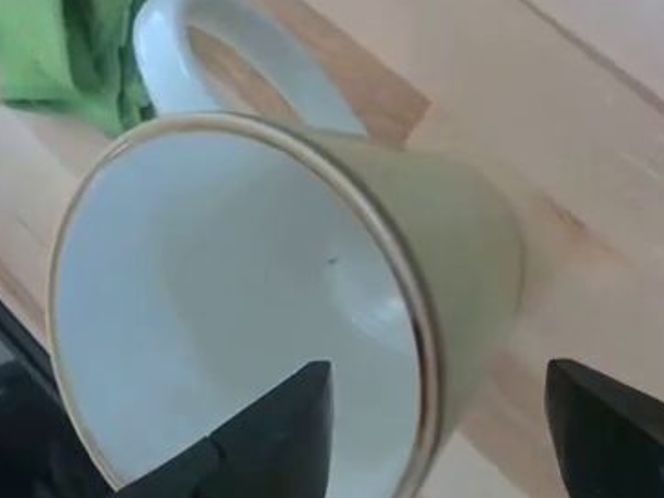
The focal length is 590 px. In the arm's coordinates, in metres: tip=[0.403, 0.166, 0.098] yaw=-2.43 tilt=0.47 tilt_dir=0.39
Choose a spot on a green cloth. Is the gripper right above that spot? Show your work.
Green cloth: at (22, 11)
Where the gripper would land: (550, 274)
Offset right in the picture ≈ -0.195 m
Offset up in the picture ≈ 0.094 m
Picture right, in the arm's axes = (cos(yaw), sin(yaw)) = (cos(-2.43), sin(-2.43)) = (-0.757, -0.653)
Picture up, in the arm's axes = (-sin(yaw), cos(yaw)) = (0.653, -0.757)
Move = offset right · picture right + offset up · picture up = -0.195 · (-0.757, -0.653) + 0.094 · (0.653, -0.757) = (0.209, 0.056) m
Goal = tip + move = (0.403, 0.166) + (0.209, 0.056) = (0.612, 0.222) m
Length of the move = √(0.209² + 0.056²) = 0.216 m
Lined up (within 0.02 m)? 0.216 ≥ 0.02, so no
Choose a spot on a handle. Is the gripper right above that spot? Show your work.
Handle: at (201, 4)
Where the gripper would land: (550, 274)
Offset right in the picture ≈ -0.066 m
Offset up in the picture ≈ 0.074 m
Picture right, in the arm's axes = (cos(yaw), sin(yaw)) = (cos(-2.43), sin(-2.43)) = (-0.757, -0.653)
Picture up, in the arm's axes = (-sin(yaw), cos(yaw)) = (0.653, -0.757)
Move = offset right · picture right + offset up · picture up = -0.066 · (-0.757, -0.653) + 0.074 · (0.653, -0.757) = (0.098, -0.013) m
Goal = tip + move = (0.403, 0.166) + (0.098, -0.013) = (0.501, 0.153) m
Length of the move = √(0.098² + (-0.013)²) = 0.099 m
Lined up (within 0.02 m)? 0.099 ≥ 0.02, so no
